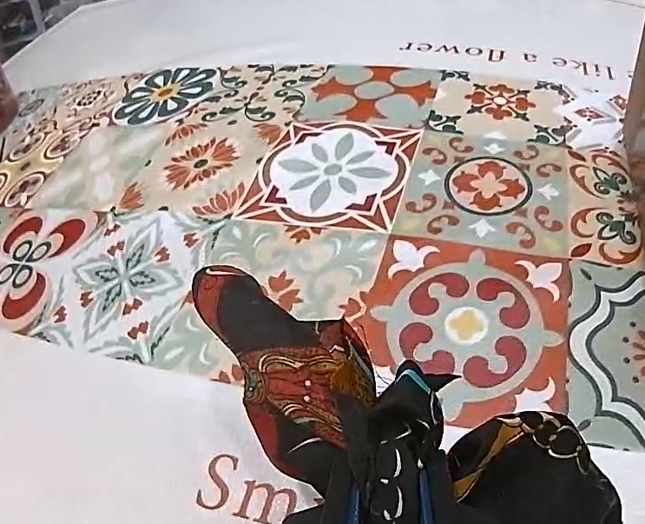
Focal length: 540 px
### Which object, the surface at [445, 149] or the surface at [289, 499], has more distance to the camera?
the surface at [445, 149]

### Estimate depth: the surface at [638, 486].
around 0.166 m

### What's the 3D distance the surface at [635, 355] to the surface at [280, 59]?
around 0.373 m

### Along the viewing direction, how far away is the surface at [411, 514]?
around 0.101 m

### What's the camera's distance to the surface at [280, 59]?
around 0.449 m

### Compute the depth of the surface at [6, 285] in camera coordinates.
around 0.306 m

